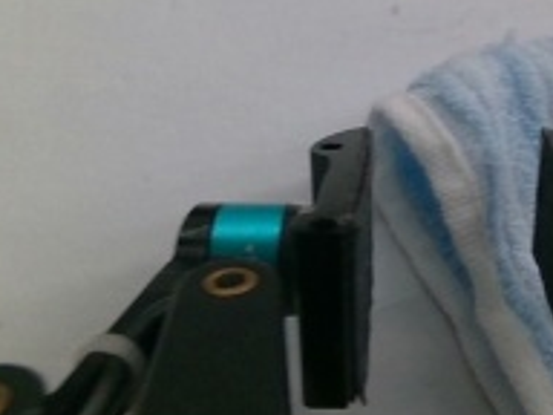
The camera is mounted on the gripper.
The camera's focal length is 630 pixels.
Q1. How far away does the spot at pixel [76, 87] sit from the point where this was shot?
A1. The spot at pixel [76, 87] appears at a camera distance of 0.134 metres.

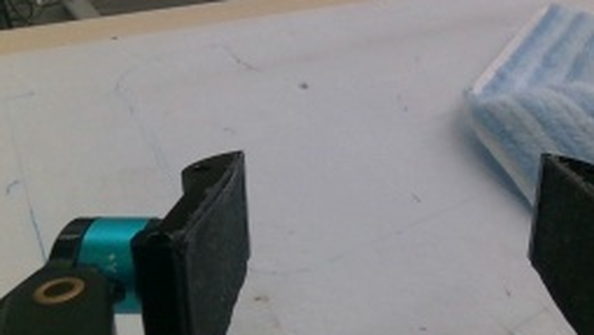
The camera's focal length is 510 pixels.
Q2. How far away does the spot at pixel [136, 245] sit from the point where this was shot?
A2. The spot at pixel [136, 245] appears at a camera distance of 0.071 metres.

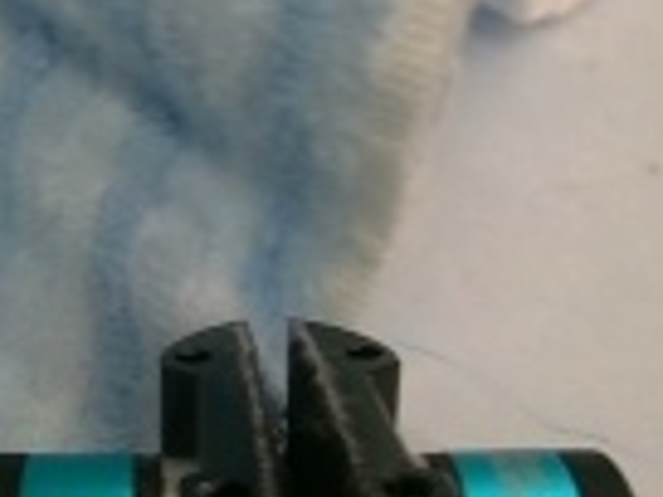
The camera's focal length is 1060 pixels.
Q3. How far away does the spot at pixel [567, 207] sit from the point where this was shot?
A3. The spot at pixel [567, 207] appears at a camera distance of 0.142 metres.

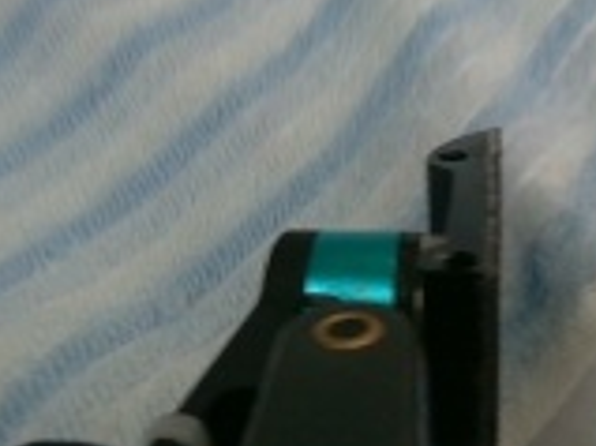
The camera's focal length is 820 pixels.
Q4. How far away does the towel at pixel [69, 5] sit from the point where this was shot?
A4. The towel at pixel [69, 5] appears at a camera distance of 0.153 metres.

